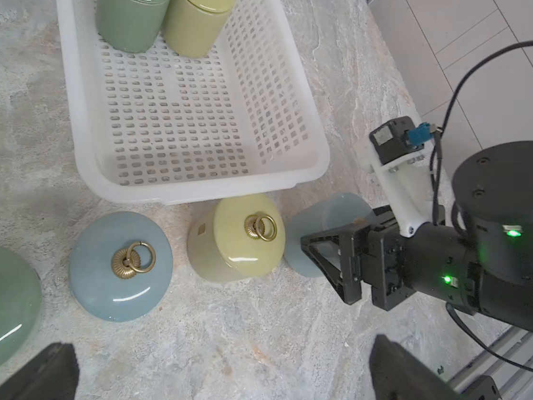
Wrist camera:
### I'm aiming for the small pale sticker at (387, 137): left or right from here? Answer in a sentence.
The answer is right.

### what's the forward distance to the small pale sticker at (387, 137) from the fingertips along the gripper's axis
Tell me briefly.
Roughly 21.0 centimeters.

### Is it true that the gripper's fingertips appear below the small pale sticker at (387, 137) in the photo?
Yes.

